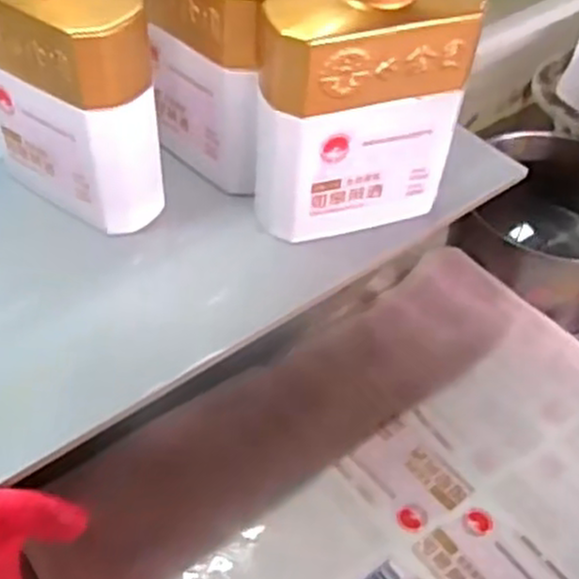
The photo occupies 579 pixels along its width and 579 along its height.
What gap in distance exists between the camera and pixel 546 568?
448 mm

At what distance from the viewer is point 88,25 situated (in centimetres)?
35.8

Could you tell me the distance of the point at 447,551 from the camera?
454 mm

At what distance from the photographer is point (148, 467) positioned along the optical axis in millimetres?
476

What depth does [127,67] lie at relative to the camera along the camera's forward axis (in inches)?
14.96

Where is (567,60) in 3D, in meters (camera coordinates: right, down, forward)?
(0.224, -0.185, 0.632)

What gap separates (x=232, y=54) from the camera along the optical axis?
0.402 m

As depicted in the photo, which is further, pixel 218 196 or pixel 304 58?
pixel 218 196

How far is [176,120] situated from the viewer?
46.9cm

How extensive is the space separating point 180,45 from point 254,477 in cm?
26.7

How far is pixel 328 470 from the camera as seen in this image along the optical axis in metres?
0.485

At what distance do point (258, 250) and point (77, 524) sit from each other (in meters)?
0.189

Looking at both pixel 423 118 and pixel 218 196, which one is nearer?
pixel 423 118

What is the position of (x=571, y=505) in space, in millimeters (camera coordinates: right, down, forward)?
(175, 135, 479)

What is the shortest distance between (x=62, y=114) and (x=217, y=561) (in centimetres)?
27.1

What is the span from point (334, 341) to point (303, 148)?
18.3 cm

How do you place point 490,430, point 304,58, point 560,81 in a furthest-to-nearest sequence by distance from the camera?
1. point 560,81
2. point 490,430
3. point 304,58

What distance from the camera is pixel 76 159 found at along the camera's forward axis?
16.16 inches

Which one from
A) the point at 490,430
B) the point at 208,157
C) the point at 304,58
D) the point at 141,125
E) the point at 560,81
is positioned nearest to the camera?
the point at 304,58

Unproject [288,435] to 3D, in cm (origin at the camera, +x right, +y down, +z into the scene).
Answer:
(-0.2, 9.8, 49.9)

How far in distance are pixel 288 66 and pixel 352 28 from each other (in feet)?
0.116

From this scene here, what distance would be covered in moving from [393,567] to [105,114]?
0.305m
